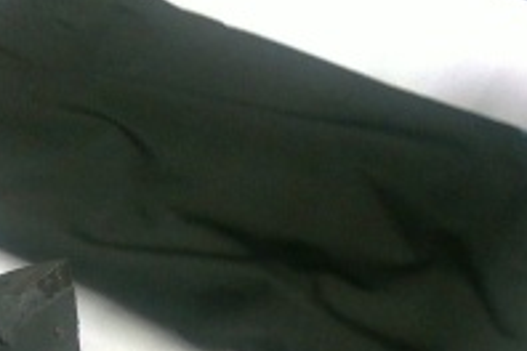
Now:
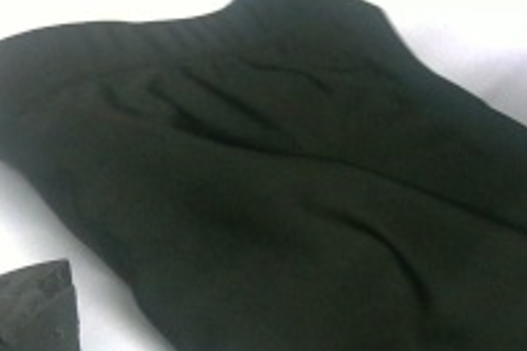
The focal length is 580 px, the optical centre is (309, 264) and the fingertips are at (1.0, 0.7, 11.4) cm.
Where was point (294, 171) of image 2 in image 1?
[36, 83]
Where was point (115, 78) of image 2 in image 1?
out of view
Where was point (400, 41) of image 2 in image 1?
out of view
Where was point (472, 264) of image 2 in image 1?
[193, 128]
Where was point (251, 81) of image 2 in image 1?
[2, 27]
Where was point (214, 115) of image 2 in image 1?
out of view
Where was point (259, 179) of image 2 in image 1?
[2, 90]
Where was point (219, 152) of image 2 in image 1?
out of view
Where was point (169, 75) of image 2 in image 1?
out of view
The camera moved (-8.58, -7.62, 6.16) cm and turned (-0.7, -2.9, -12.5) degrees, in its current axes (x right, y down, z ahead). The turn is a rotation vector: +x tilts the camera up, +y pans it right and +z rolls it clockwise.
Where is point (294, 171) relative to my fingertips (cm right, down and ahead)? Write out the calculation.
Match in image 1: (36, 83)
Lens distortion: small
Without the rotation = (36, 83) rotated by (0.7, 2.9, 12.5) degrees = (115, 28)
Disparity in x = 115 - 294 = -179 px
Pixels from centre = 115 - 309 = -194 px
Depth = (focal length × move right - pixels from centre × move ahead) / disparity = (580 × (-8.58) - (-194) × 6.16) / (-179) = (-4976.4 - (-1195.04)) / (-179) = -3781.36 / (-179) = 21.1 cm
Right of the camera = (x - centre x) × depth / focal length = (294 - 309) × 21.1 / 580 = -0.5 cm
Down from the camera = (y - centre y) × depth / focal length = (171 - 264) × 21.1 / 580 = -3.4 cm
Offset = (right, down, depth) - fingertips = (-0.5, -3.4, 21.1) - (1.0, 0.7, 11.4) = (-1.5, -4.1, 9.7) cm
Between the fingers? no
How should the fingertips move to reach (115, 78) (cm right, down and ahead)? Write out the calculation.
Match in image 1: out of view, so can't triangulate
Depth by eye ≈ 20.5 cm
Right of the camera = (x - centre x) × depth / focal length = (115 - 309) × 20.5 / 580 = -6.9 cm
Down from the camera = (y - centre y) × depth / focal length = (78 - 264) × 20.5 / 580 = -6.6 cm
Offset = (right, down, depth) - fingertips = (-6.9, -6.6, 20.5) - (1.0, 0.7, 11.4) = (-7.9, -7.3, 9.1) cm
Between the fingers? no
